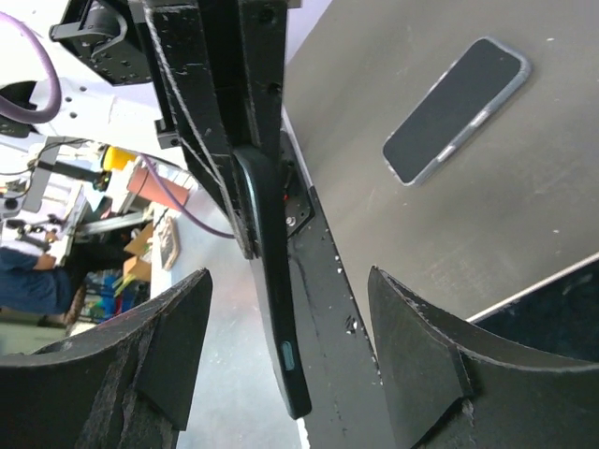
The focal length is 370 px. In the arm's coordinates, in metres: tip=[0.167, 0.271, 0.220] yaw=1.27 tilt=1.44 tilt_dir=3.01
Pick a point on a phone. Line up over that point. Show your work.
Phone: at (489, 72)
Spot straight below the gripper: (505, 341)
Offset right in the picture ≈ 0.052 m (as if seen from straight overhead; perspective puts the point's pixel left of the landing spot)
Offset up in the picture ≈ 0.228 m
Picture right, in the arm's axes = (cos(yaw), sin(yaw)) = (cos(1.27), sin(1.27)) = (0.296, 0.955)
Picture up, in the arm's axes = (-sin(yaw), cos(yaw)) = (-0.955, 0.296)
Move = offset right * picture right + offset up * picture up = 0.052 * (0.296, 0.955) + 0.228 * (-0.955, 0.296) = (-0.202, 0.117) m
Goal = tip + move = (0.167, 0.271) + (-0.202, 0.117) = (-0.035, 0.388) m
Length of the move = sqrt((-0.202)^2 + 0.117^2) = 0.233 m
Lined up before moving (within 0.02 m)? 0.233 >= 0.02, so no
